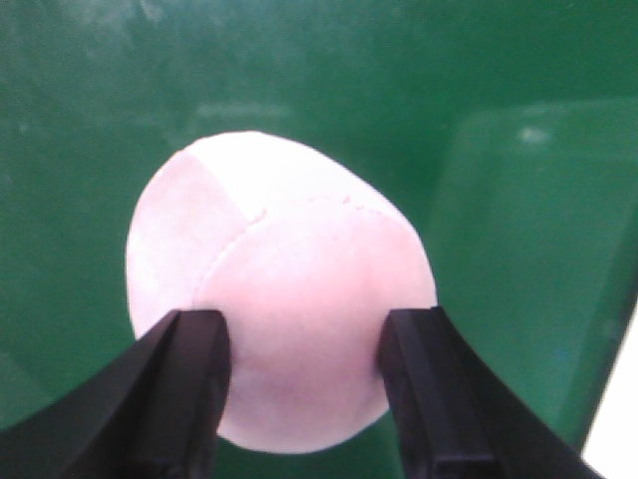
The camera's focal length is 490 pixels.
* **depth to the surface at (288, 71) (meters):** 0.182
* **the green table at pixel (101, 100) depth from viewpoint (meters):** 0.184
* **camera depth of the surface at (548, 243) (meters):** 0.206
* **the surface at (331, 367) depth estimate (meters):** 0.122
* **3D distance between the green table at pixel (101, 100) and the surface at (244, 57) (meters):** 0.056
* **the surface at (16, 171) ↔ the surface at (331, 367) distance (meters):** 0.149
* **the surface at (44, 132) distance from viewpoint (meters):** 0.188
